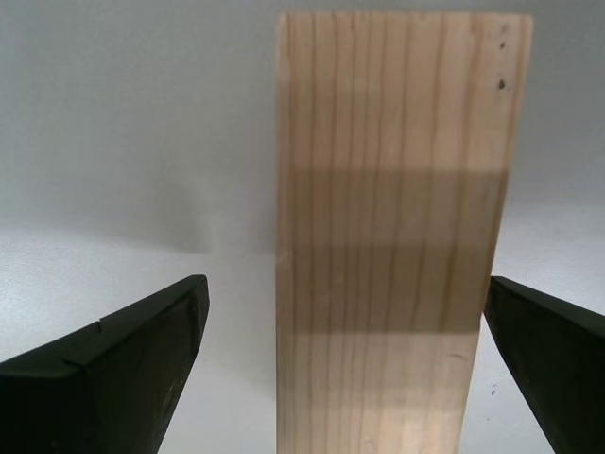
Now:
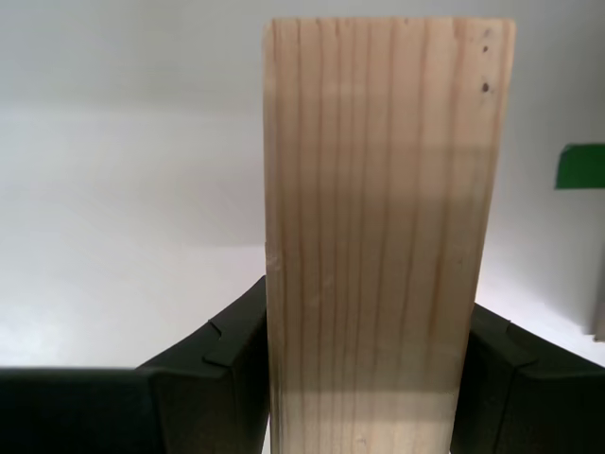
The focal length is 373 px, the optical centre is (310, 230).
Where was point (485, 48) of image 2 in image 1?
moved
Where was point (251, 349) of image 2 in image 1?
on the gripper
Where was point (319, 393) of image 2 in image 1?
moved
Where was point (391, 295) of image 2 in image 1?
moved
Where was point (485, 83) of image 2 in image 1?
moved
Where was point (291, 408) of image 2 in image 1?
moved
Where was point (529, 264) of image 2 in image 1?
out of view
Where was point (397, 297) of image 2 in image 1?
moved
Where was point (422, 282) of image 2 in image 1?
moved
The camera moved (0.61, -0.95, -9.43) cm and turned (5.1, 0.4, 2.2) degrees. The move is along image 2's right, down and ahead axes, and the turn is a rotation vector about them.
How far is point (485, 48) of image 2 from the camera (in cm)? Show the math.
Same point in image 1: it moved, so can't triangulate
Estimated depth ≈ 5.1 cm
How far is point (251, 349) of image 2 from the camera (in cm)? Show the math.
Same point in image 1: it moves with the camera, so can't triangulate
Estimated depth ≈ 6.9 cm
